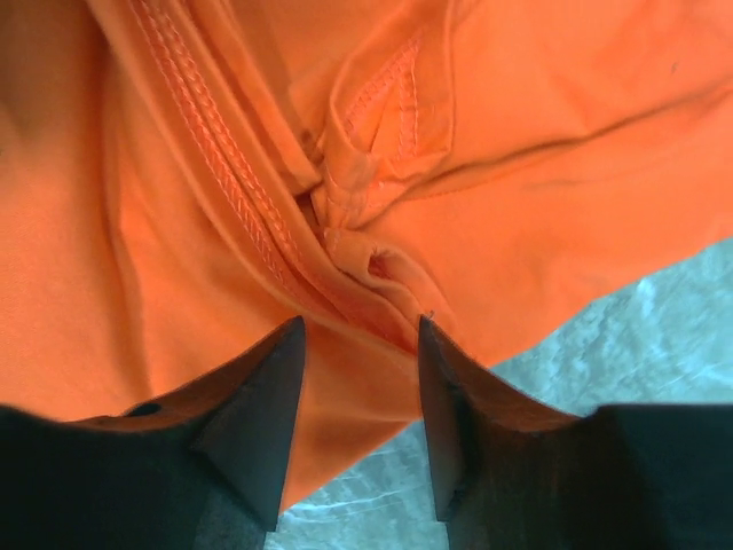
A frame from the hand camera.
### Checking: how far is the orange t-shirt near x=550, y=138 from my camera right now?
17 cm, roughly.

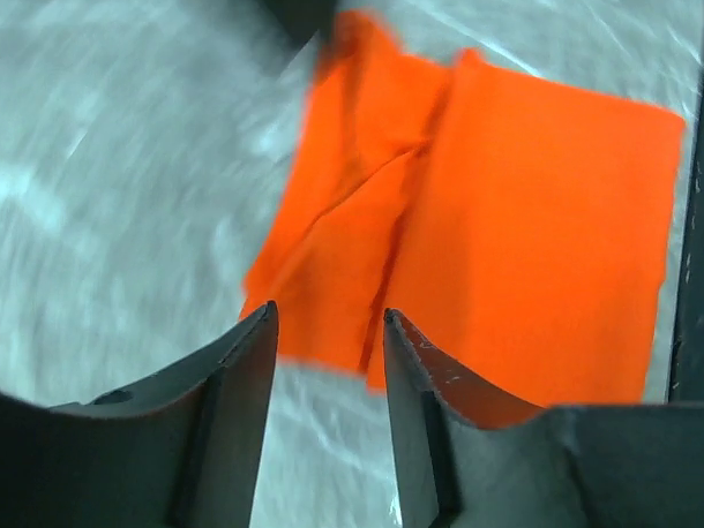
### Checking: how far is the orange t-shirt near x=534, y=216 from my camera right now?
27 cm, roughly.

